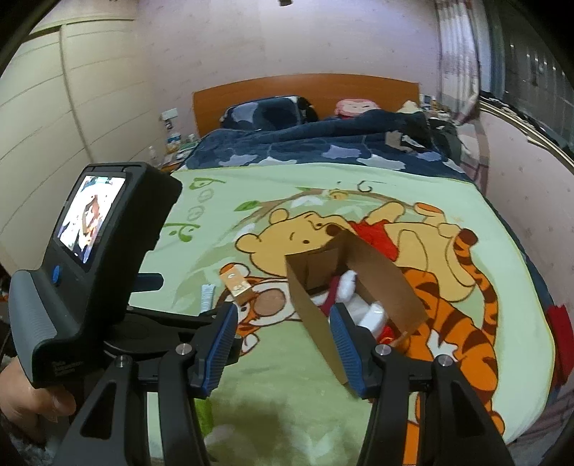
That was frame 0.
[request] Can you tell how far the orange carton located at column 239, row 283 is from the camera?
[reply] 51 centimetres.
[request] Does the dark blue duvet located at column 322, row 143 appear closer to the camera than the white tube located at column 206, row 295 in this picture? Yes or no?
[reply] No.
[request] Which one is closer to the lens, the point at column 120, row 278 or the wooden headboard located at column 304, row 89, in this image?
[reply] The point at column 120, row 278.
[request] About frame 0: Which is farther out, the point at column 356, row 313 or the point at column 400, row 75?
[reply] The point at column 400, row 75.
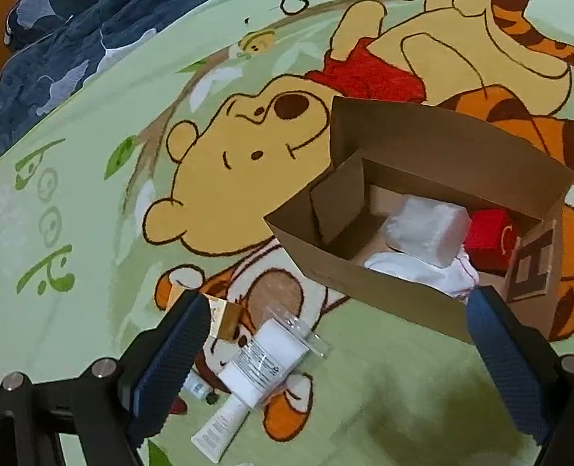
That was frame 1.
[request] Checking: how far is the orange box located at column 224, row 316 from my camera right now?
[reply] 41 centimetres.
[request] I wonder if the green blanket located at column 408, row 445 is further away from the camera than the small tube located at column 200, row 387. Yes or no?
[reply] No.
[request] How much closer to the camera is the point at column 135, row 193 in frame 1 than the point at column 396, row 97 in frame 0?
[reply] 75 centimetres.
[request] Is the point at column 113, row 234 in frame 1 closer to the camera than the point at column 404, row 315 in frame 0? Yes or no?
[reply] No.
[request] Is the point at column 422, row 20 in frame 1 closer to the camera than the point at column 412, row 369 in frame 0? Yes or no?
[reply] No.
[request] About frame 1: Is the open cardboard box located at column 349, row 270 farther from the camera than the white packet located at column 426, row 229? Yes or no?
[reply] No.
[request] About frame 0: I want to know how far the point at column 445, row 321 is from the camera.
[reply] 40 centimetres.
